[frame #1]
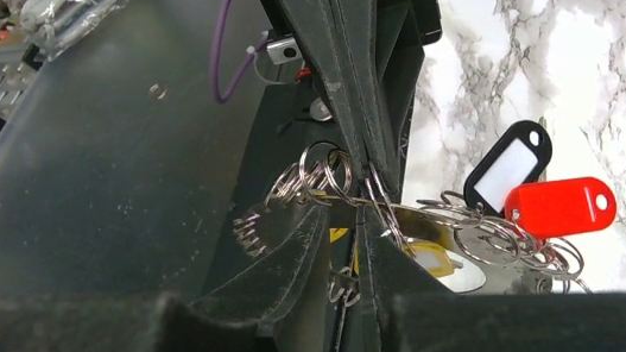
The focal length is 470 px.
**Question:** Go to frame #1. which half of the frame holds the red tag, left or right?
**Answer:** right

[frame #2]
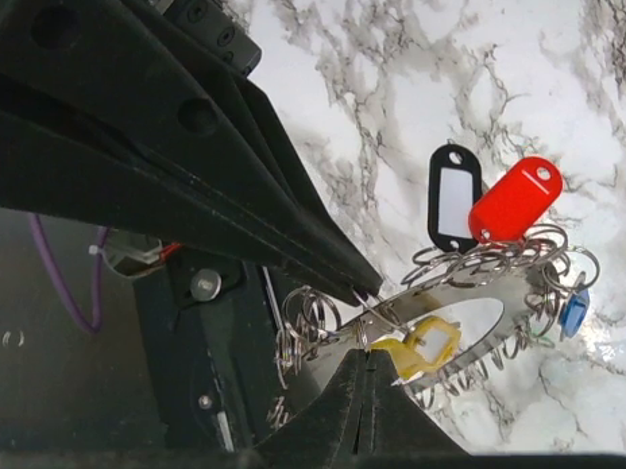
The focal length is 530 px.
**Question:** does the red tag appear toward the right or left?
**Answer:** right

